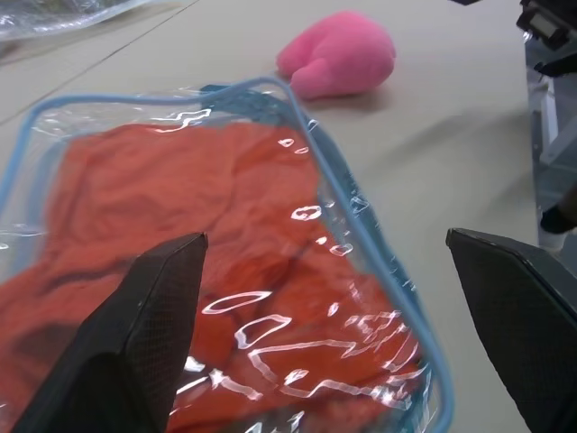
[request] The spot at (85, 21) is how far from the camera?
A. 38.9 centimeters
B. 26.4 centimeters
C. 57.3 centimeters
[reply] A.
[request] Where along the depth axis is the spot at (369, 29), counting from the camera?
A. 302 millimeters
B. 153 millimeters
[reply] A.
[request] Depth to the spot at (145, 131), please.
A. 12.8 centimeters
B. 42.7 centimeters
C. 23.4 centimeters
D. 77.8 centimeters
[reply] C.
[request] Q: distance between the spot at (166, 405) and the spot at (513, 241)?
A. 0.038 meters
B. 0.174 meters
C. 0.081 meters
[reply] C.
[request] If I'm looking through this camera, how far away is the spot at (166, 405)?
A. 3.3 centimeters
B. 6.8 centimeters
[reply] B.
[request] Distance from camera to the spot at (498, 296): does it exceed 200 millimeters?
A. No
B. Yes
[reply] A.
